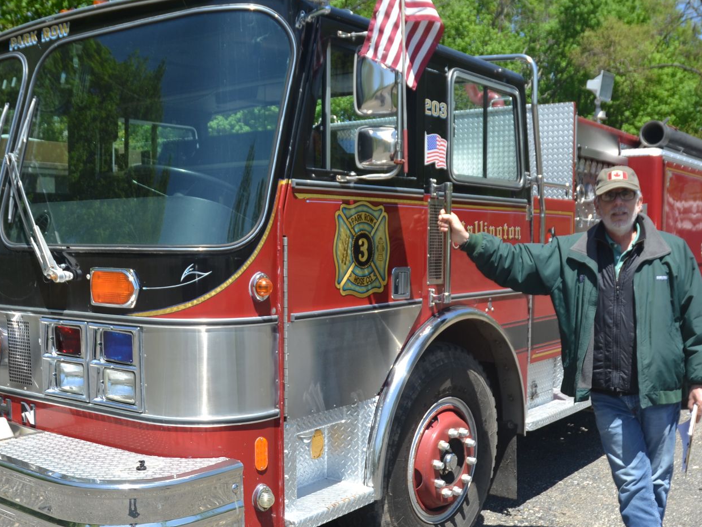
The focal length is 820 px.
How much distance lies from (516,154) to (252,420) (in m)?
2.46

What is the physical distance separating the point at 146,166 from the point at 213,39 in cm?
54

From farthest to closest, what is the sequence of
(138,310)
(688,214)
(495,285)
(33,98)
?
(688,214) → (495,285) → (33,98) → (138,310)

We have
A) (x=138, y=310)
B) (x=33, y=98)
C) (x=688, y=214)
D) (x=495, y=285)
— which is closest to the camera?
(x=138, y=310)

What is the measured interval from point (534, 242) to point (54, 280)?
2.80m

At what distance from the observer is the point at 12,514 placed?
273 centimetres

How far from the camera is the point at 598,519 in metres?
4.75

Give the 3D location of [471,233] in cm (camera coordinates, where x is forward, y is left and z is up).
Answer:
(417, -61, 15)

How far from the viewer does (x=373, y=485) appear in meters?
3.35

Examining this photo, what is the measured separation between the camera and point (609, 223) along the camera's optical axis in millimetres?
3763

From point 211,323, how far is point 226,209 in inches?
16.4

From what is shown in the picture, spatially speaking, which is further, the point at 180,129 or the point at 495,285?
the point at 495,285

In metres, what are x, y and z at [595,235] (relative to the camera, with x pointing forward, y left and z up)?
(3.85, -1.13, 0.13)

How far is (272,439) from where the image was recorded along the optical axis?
300cm

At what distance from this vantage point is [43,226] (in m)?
3.32

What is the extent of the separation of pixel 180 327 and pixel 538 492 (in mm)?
3297

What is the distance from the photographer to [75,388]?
10.1ft

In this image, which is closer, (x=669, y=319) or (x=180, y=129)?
(x=180, y=129)

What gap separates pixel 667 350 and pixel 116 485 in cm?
239

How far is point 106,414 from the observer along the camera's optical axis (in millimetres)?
2987

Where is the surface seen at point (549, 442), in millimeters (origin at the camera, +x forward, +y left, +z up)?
(6554, -1570, -1422)

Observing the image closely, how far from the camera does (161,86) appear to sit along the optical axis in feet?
10.4

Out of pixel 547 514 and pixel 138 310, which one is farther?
pixel 547 514
